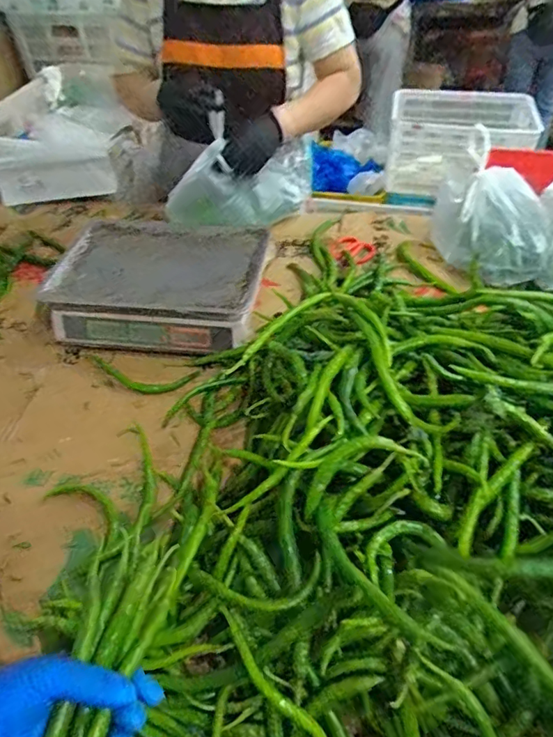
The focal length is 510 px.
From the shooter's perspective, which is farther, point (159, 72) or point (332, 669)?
point (159, 72)

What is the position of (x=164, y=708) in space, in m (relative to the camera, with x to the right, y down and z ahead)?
(-0.102, 0.310, 0.466)

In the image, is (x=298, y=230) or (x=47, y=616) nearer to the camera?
(x=47, y=616)

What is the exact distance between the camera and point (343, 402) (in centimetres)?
53.3

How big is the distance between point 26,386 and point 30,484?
192 millimetres

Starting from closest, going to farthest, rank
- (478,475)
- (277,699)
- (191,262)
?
1. (277,699)
2. (478,475)
3. (191,262)

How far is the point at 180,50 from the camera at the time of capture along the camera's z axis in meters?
1.008

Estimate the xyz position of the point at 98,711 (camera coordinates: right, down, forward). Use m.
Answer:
(-0.125, 0.240, 0.358)

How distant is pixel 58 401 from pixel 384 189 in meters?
1.968

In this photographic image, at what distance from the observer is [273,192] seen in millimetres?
1083

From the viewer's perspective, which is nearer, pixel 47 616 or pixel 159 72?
pixel 47 616

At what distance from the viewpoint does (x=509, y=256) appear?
0.881 metres

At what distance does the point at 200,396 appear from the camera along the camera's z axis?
2.394 feet

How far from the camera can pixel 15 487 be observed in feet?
2.131

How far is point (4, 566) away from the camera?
583 millimetres

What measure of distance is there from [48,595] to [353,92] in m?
1.089

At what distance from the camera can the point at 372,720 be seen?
1.425ft

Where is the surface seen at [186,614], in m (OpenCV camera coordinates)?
(-0.091, 0.248, 0.517)

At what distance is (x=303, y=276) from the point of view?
97.8 centimetres

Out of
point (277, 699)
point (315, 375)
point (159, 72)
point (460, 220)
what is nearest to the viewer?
point (277, 699)

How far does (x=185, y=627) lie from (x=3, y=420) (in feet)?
1.387

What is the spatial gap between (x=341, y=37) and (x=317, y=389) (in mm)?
881

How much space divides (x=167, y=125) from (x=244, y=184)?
218 mm
